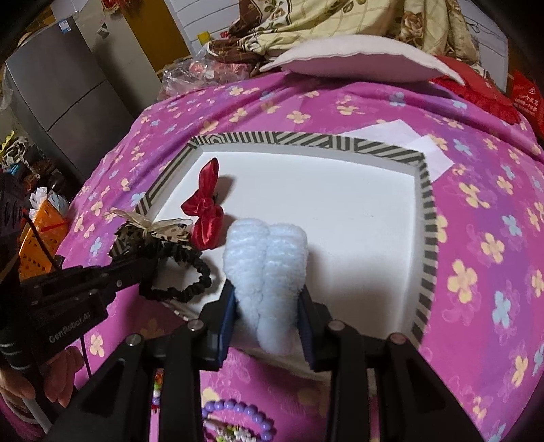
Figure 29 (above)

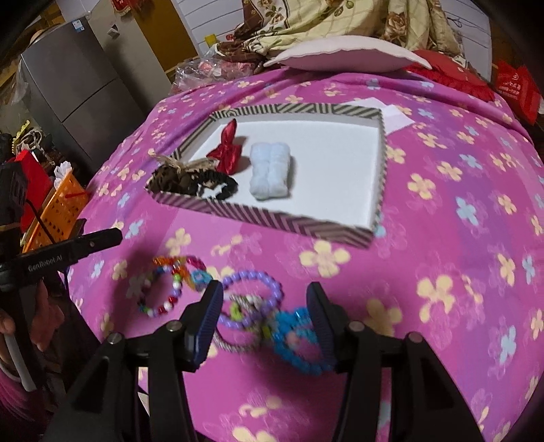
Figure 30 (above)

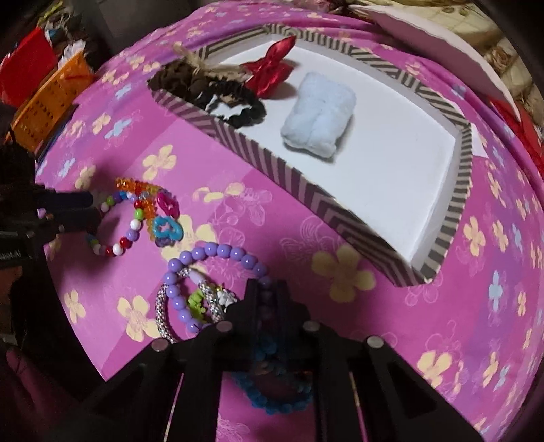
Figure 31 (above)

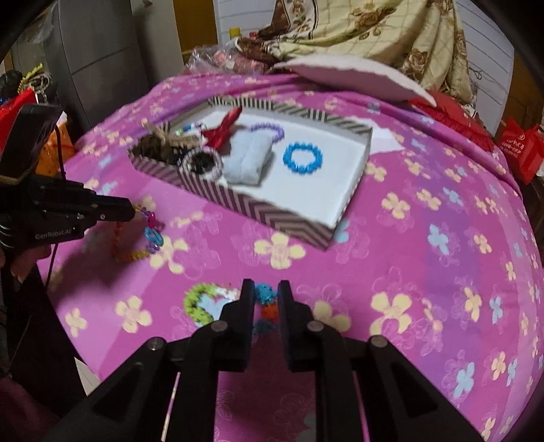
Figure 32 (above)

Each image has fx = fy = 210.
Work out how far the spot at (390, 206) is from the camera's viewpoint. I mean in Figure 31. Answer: roughly 14.0 cm
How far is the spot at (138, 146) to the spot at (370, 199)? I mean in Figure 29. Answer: roughly 60.0 cm
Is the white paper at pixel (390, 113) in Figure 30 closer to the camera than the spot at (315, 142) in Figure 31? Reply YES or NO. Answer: NO
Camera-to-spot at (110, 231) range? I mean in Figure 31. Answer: roughly 15.5 cm
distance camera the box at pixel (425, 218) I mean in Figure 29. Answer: roughly 14.5 cm
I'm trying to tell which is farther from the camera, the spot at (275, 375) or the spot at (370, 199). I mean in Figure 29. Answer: the spot at (370, 199)
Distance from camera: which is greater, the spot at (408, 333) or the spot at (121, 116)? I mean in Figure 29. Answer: the spot at (121, 116)
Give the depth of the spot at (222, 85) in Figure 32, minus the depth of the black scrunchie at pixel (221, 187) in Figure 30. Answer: 26.6 cm
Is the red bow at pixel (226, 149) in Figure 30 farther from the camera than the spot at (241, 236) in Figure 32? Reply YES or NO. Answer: YES
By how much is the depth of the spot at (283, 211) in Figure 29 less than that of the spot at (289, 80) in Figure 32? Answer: 29.3 cm
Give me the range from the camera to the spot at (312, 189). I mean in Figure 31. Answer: roughly 11.4 cm
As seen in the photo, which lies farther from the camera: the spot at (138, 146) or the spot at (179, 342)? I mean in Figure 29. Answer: the spot at (138, 146)
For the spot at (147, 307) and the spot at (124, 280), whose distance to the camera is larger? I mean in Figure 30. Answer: the spot at (124, 280)
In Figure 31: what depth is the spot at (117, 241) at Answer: roughly 15.1 cm
